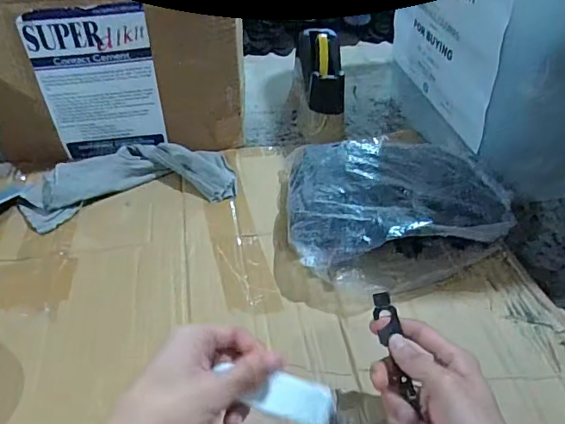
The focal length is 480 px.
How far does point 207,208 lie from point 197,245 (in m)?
0.069

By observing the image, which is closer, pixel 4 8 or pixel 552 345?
pixel 552 345

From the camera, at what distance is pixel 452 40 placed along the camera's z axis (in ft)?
1.989

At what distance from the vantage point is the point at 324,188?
0.530 metres

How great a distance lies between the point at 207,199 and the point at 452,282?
0.303m

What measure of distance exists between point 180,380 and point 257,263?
0.239 meters

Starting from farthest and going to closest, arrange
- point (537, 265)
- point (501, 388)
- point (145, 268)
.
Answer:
point (537, 265), point (145, 268), point (501, 388)

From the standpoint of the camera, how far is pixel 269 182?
0.646 m

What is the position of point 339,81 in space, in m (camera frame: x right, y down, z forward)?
(0.084, -0.191, 0.708)

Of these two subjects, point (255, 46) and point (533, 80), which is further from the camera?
point (255, 46)

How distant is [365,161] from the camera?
55.2cm

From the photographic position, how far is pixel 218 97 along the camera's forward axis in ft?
2.183

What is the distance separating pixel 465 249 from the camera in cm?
53.5

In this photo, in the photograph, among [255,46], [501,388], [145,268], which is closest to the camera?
[501,388]

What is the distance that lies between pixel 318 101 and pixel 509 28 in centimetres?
28.2

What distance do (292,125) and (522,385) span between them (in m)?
0.507

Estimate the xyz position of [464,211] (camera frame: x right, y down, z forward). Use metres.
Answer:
(0.196, 0.000, 0.520)

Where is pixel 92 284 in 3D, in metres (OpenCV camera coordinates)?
(-0.196, 0.075, 0.495)

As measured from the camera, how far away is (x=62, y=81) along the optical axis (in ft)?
1.940

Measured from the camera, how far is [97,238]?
1.789 ft

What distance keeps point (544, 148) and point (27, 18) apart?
614 mm

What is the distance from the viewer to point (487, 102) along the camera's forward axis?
0.557m

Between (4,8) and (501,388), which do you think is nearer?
(501,388)
